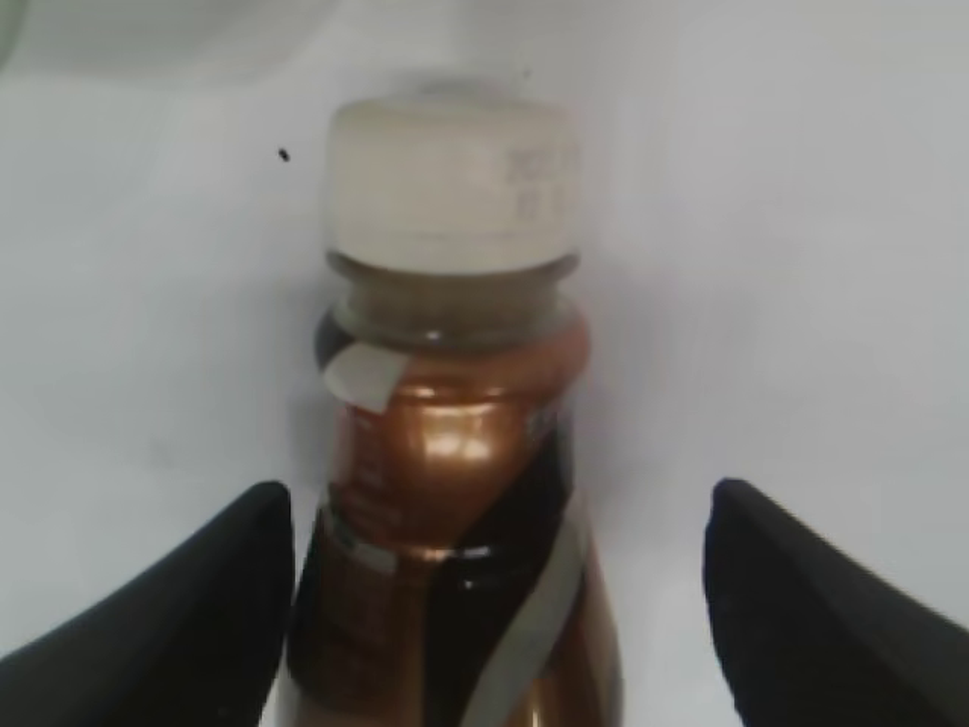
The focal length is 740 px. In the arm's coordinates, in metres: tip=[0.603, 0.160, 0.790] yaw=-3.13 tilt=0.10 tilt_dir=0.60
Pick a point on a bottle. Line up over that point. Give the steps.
Bottle: pixel (451, 609)
Spot straight below the gripper: (499, 535)
Error right in the image: about -0.004 m
Error up in the image: about 0.007 m, after correcting for the viewing angle (in raw pixels, the point is below the landing spot)
Image right, in the arm's axes = (cos(yaw), sin(yaw)) = (cos(-3.13), sin(-3.13)) = (-1.000, -0.012)
Image up, in the arm's axes = (-sin(yaw), cos(yaw)) = (0.012, -1.000)
Move = error right * image right + error up * image up = -0.004 * (-1.000, -0.012) + 0.007 * (0.012, -1.000) = (0.004, -0.007) m
Goal = tip + move = (0.603, 0.160) + (0.004, -0.007) = (0.607, 0.153) m
Length of the move = sqrt(0.004^2 + (-0.007)^2) = 0.008 m
Lined up to begin with (within 0.02 m)? 0.008 < 0.02, so yes
